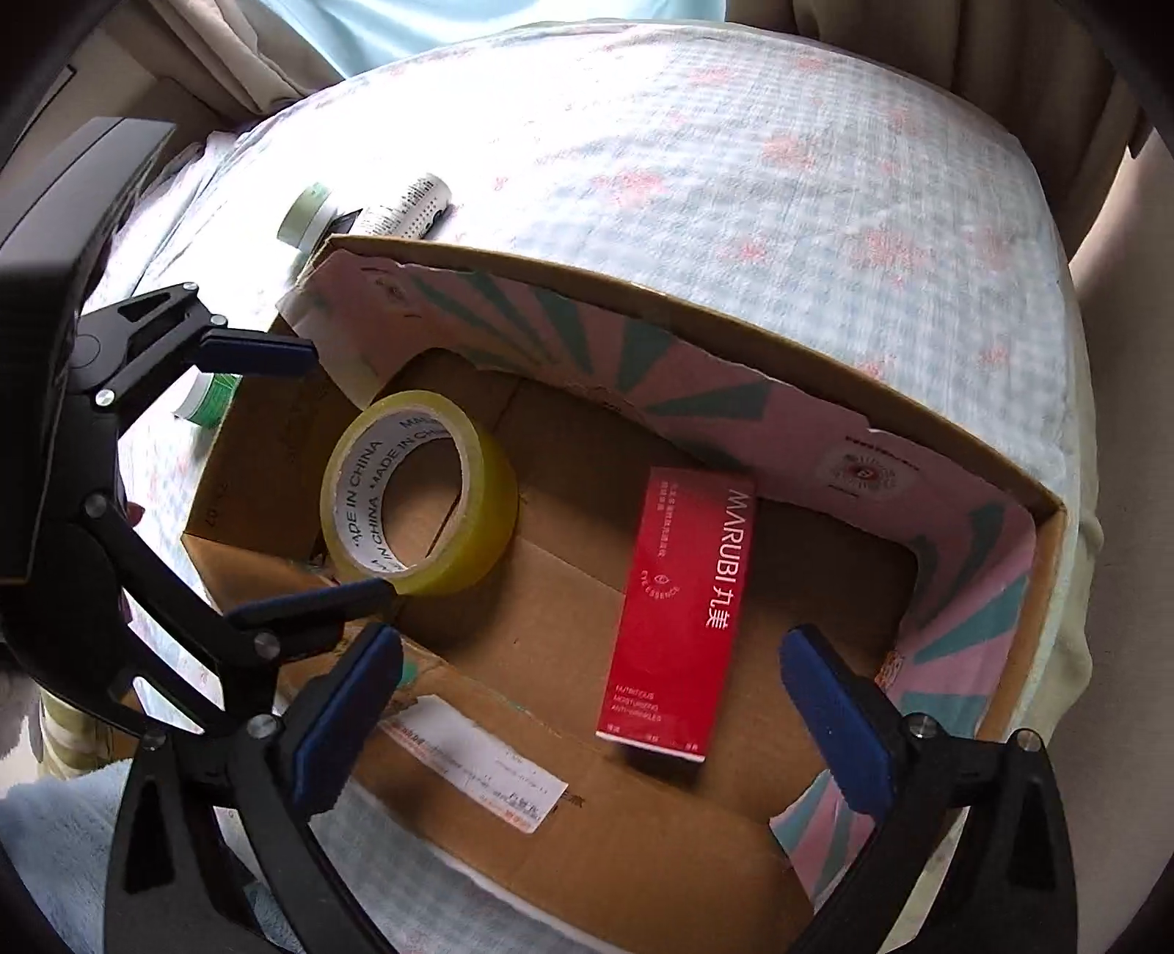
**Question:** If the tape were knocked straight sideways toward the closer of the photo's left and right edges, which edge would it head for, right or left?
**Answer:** left

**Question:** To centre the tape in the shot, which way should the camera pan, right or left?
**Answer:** left

